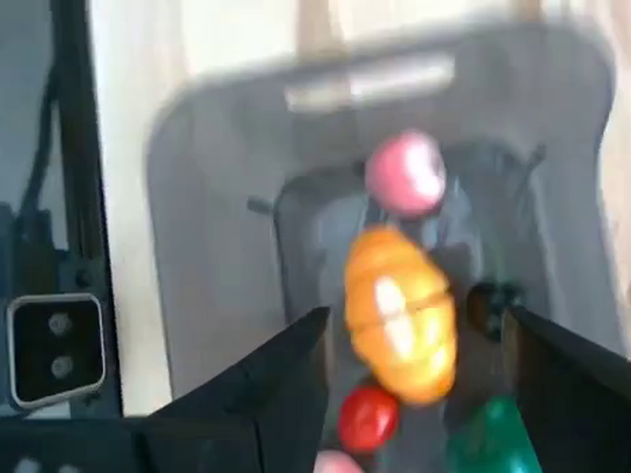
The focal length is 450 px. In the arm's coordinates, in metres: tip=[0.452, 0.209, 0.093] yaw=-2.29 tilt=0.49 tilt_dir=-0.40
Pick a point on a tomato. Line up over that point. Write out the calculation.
Tomato: at (370, 407)
Where the gripper would land: (436, 312)
Offset right in the picture ≈ -0.027 m
Offset up in the picture ≈ -0.039 m
Picture right, in the arm's axes = (cos(yaw), sin(yaw)) = (cos(-2.29), sin(-2.29)) = (-0.659, -0.752)
Picture up, in the arm's axes = (-sin(yaw), cos(yaw)) = (0.752, -0.659)
Move = offset right × picture right + offset up × picture up = -0.027 × (-0.659, -0.752) + (-0.039) × (0.752, -0.659) = (-0.012, 0.046) m
Target = tip + move = (0.452, 0.209) + (-0.012, 0.046) = (0.440, 0.255) m
Length of the move = √((-0.012)² + 0.046²) = 0.048 m
Already lined up (within 0.02 m)? 0.048 ≥ 0.02, so no
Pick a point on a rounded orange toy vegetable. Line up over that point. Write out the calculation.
Rounded orange toy vegetable: at (397, 300)
Where the gripper would land: (436, 312)
Offset right in the picture ≈ -0.015 m
Offset up in the picture ≈ 0.005 m
Picture right, in the arm's axes = (cos(yaw), sin(yaw)) = (cos(-2.29), sin(-2.29)) = (-0.659, -0.752)
Picture up, in the arm's axes = (-sin(yaw), cos(yaw)) = (0.752, -0.659)
Move = offset right × picture right + offset up × picture up = -0.015 × (-0.659, -0.752) + 0.005 × (0.752, -0.659) = (0.014, 0.008) m
Target = tip + move = (0.452, 0.209) + (0.014, 0.008) = (0.466, 0.217) m
Length of the move = √(0.014² + 0.008²) = 0.016 m
Already lined up (within 0.02 m)? 0.016 < 0.02, so yes
